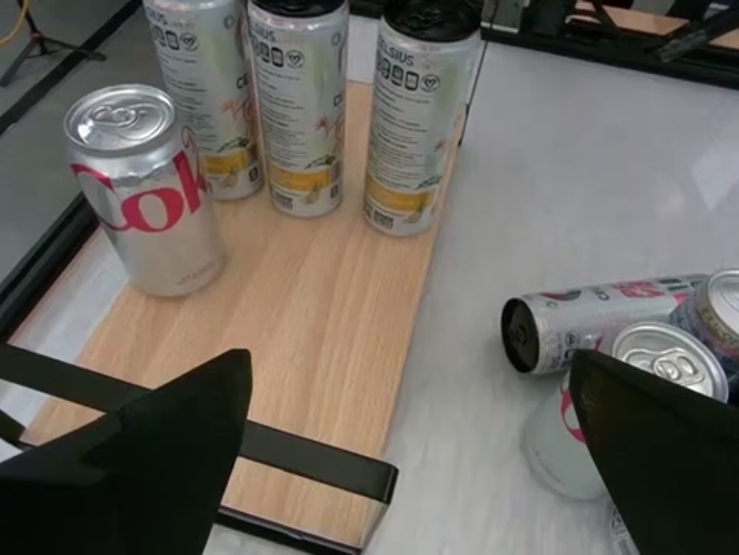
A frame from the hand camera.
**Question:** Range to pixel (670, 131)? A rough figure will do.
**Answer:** 56 centimeters

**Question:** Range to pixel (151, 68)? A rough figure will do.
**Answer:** 202 centimeters

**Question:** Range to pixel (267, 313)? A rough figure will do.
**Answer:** 33 centimeters

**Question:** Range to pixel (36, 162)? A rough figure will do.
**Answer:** 165 centimeters

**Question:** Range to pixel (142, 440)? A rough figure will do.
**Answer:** 6 centimeters

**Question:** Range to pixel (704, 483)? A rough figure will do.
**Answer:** 7 centimeters

